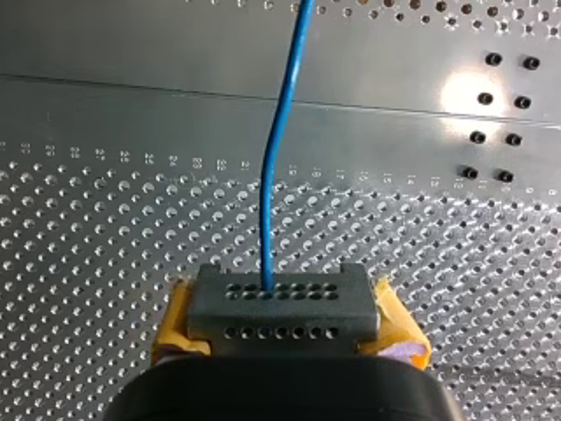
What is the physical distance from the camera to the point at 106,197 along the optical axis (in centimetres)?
44.4

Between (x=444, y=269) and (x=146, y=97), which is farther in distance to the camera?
(x=444, y=269)

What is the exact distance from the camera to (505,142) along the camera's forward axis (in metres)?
0.438

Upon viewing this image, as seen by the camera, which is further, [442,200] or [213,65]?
[442,200]

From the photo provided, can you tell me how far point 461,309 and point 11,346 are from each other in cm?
41.5

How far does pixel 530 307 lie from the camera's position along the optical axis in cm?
48.1

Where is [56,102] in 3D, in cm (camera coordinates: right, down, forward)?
(-17.8, -8.6, 42.3)

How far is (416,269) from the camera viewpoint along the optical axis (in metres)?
0.468

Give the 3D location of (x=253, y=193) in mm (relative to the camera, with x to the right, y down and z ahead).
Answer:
(-23, -14, 446)

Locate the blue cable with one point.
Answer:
(267,246)

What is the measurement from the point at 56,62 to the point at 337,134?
228mm

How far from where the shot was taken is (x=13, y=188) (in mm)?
440

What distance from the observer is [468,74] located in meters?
0.422

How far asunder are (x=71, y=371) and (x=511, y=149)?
1.436ft

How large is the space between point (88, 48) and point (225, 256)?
0.657ft

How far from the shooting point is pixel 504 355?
0.494 meters

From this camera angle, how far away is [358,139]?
17.13 inches
